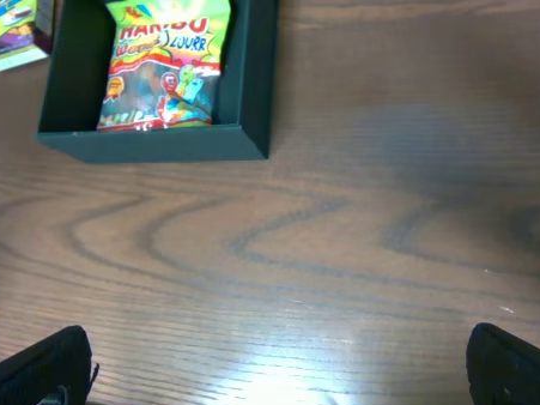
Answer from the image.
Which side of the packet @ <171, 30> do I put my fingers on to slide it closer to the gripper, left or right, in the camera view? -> left
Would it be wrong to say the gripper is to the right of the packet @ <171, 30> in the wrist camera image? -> no
